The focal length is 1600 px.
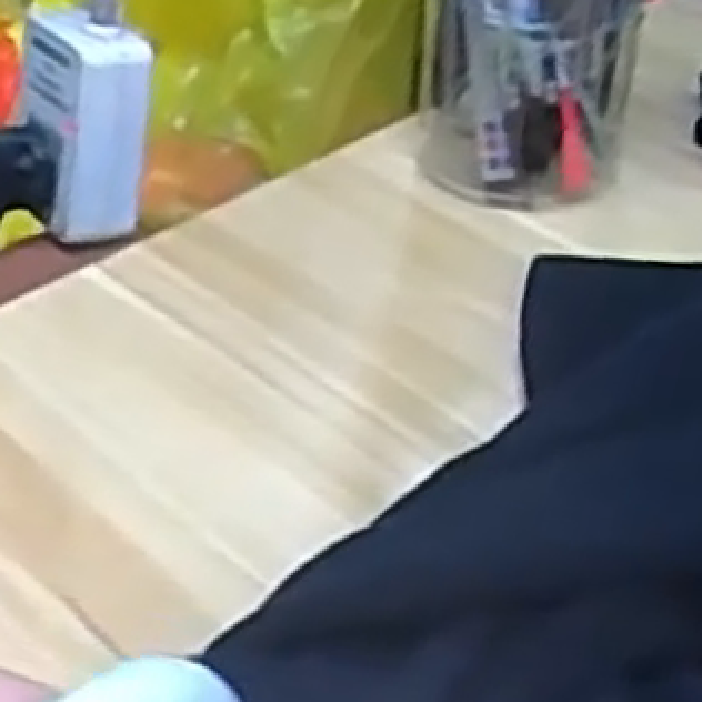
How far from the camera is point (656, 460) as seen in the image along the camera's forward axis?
409 mm

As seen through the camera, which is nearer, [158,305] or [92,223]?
[158,305]

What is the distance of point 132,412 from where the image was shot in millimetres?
541

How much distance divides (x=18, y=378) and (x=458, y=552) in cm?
21.2

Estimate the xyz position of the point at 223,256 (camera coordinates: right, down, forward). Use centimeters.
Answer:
(-4.9, -3.6, 61.1)

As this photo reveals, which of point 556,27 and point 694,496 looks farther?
point 556,27

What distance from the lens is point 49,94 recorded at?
658mm

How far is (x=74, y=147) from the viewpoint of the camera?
66.1 cm

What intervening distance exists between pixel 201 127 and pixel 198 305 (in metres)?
0.238

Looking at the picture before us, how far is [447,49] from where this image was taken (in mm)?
639

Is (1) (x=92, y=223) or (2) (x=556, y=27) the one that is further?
(1) (x=92, y=223)

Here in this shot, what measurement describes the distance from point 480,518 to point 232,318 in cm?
19.5

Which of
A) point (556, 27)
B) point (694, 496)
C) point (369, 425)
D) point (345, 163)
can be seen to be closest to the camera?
point (694, 496)

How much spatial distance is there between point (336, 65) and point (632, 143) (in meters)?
0.148

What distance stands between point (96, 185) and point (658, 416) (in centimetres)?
31.4

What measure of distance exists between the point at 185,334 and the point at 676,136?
239mm

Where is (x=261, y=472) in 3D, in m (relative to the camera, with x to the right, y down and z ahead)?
(-0.029, 0.039, 0.515)

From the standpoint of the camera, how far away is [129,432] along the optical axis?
53.3cm

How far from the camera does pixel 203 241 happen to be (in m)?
0.622

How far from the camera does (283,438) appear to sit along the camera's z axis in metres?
0.529

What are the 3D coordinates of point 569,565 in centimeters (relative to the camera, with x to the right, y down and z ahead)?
(5.2, 5.1, 38.7)

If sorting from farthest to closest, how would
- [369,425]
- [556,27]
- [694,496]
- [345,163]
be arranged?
[345,163] → [556,27] → [369,425] → [694,496]

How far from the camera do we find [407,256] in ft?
2.006
